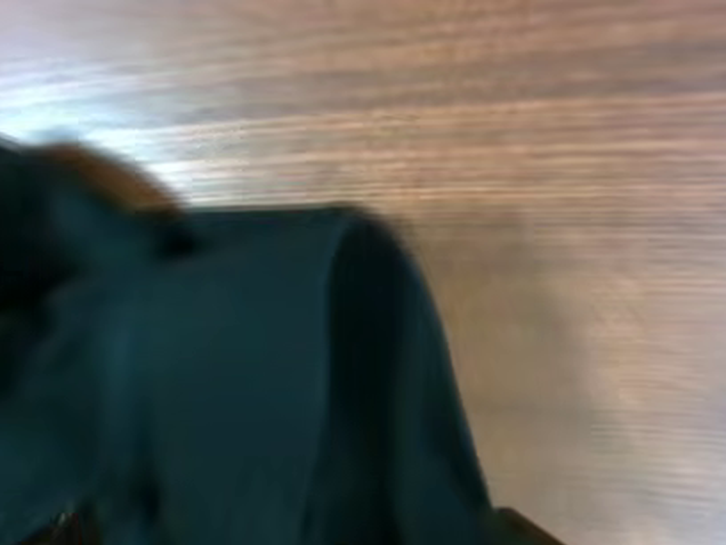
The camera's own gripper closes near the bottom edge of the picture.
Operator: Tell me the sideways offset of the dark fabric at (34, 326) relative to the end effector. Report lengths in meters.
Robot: 0.096 meters left, approximately.
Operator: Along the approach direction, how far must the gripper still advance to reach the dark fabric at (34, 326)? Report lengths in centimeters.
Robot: About 11.4 centimeters along the axis.
